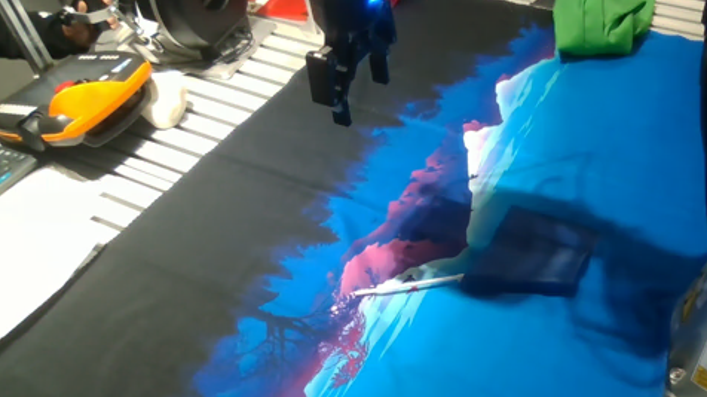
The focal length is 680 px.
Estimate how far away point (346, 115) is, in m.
0.785
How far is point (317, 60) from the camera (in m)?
0.716
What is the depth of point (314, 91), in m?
0.745
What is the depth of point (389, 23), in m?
0.804
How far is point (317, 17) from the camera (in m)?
0.719
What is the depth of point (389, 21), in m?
0.803
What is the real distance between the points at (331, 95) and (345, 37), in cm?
6.3
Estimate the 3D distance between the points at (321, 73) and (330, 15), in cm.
6.0
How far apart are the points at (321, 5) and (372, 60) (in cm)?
14.0
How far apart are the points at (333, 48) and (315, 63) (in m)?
0.027
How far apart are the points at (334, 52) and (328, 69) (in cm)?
2.4
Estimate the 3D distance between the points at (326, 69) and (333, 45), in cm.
3.5
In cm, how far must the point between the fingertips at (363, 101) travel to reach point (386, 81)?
4.4
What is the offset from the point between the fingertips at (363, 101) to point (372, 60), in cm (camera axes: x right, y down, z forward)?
1.0, -5.2, 0.5
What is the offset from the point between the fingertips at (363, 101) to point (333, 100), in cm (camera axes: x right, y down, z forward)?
-2.2, 1.6, -8.3
